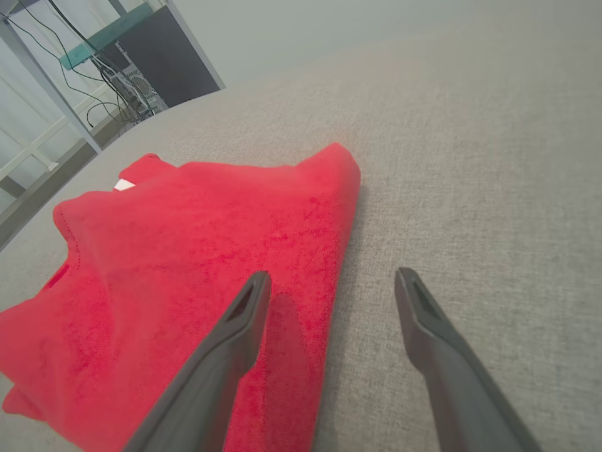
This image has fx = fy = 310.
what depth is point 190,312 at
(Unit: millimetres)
145 millimetres

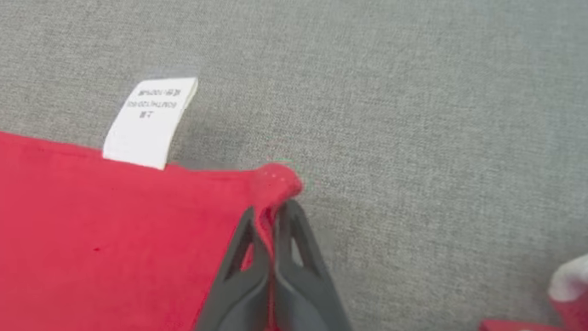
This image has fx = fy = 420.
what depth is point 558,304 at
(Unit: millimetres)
122 millimetres

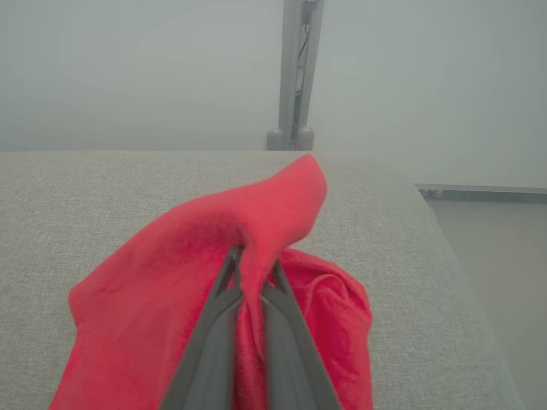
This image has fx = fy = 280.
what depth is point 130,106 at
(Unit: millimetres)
666 millimetres

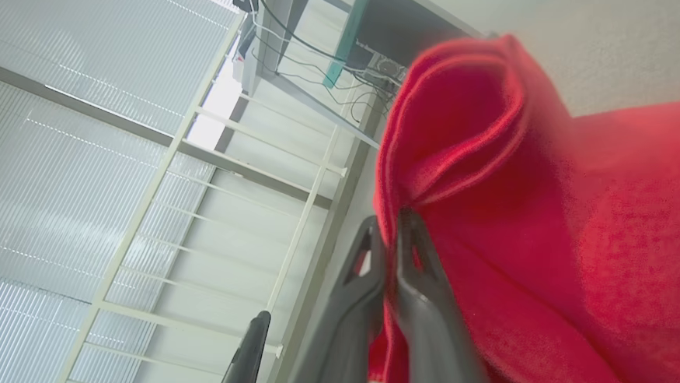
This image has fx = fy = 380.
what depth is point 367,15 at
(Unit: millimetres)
1449 millimetres

